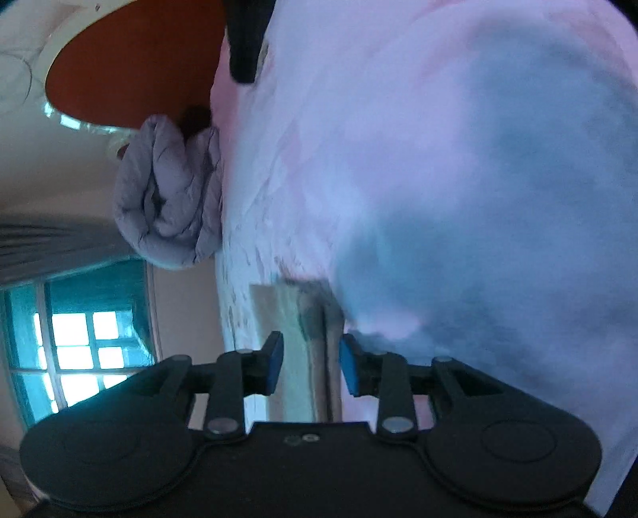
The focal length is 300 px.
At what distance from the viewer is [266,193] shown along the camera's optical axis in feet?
1.01

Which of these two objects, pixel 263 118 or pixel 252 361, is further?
pixel 263 118

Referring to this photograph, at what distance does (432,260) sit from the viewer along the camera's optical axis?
4.04 inches

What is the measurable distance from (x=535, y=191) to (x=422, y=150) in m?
0.05

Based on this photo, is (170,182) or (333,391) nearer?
(333,391)

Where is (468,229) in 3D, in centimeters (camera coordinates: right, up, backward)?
(5.0, 1.4, -8.7)

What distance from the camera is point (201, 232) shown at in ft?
2.71

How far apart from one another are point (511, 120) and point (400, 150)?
0.168 ft

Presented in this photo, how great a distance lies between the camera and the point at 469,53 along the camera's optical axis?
70 millimetres

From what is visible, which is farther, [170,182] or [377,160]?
[170,182]

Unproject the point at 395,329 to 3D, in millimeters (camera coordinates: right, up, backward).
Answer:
(35, -25, -127)

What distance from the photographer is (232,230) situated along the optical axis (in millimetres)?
596

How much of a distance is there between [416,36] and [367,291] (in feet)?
0.39

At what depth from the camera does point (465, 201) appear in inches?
3.42

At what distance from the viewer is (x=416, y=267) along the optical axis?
110mm

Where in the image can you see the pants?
(295, 343)

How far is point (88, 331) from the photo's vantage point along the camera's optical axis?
5.545 ft

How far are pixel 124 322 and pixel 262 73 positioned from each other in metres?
2.07
